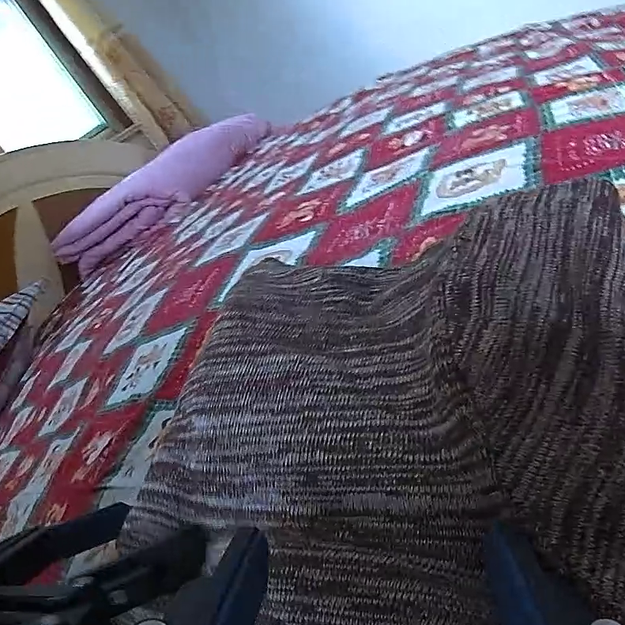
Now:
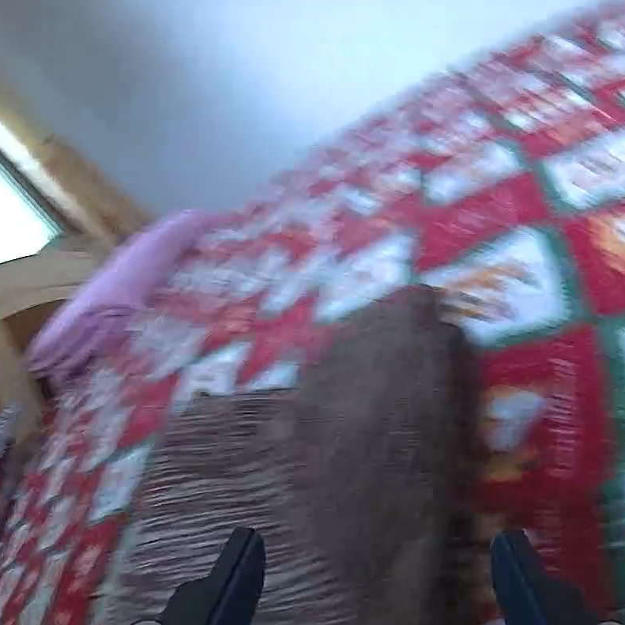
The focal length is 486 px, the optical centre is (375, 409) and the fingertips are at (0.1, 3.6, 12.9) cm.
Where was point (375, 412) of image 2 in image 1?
[548, 297]
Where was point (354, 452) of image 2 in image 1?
[519, 341]
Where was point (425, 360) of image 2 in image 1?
[610, 251]
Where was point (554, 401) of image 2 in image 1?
out of view
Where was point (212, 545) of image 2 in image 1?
[291, 441]
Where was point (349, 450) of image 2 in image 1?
[512, 338]
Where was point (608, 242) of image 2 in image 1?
out of view
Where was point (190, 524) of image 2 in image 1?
[264, 410]
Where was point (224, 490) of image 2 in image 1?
[316, 370]
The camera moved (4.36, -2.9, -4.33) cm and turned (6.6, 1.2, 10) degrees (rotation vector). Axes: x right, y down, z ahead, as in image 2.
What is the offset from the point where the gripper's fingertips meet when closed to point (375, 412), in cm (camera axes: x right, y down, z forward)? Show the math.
Match in image 1: (548, 297)
Lens distortion: significant, but it mostly cancels in the depth
Without the rotation = (548, 297) rotated by (-6.6, -1.2, -10) degrees = (516, 329)
Parallax in x = 516 − 375 = 141 px
Pixels from centre = 516 − 375 = 141 px
Depth = (focal length × move right − pixels from centre × move ahead) / parallax = (486 × 4.36 − 141 × (-4.33)) / 141 = (2118.96 − (-610.53)) / 141 = 2729.49 / 141 = 19.4 cm
Right of the camera = (x − centre x) × depth / focal length = (375 − 375) × 19.4 / 486 = 0.0 cm
Down from the camera = (y − centre y) × depth / focal length = (412 − 409) × 19.4 / 486 = 0.1 cm
Offset = (right, down, depth) − fingertips = (0.0, 0.1, 19.4) − (0.1, 3.6, 12.9) = (-0.1, -3.5, 6.5) cm
Between the fingers? no
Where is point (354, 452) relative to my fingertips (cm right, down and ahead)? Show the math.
Match in image 1: (519, 341)
Lens distortion: small
Without the rotation = (519, 341) rotated by (-6.6, -1.2, -10) degrees = (497, 375)
Parallax in x = 497 − 354 = 143 px
Pixels from centre = 497 − 375 = 122 px
Depth = (focal length × move right − pixels from centre × move ahead) / parallax = (486 × 4.36 − 122 × (-4.33)) / 143 = (2118.96 − (-528.26)) / 143 = 2647.22 / 143 = 18.5 cm
Right of the camera = (x − centre x) × depth / focal length = (354 − 375) × 18.5 / 486 = -0.8 cm
Down from the camera = (y − centre y) × depth / focal length = (452 − 409) × 18.5 / 486 = 1.6 cm
Offset = (right, down, depth) − fingertips = (-0.8, 1.6, 18.5) − (0.1, 3.6, 12.9) = (-0.9, -2.0, 5.6) cm
Between the fingers? no
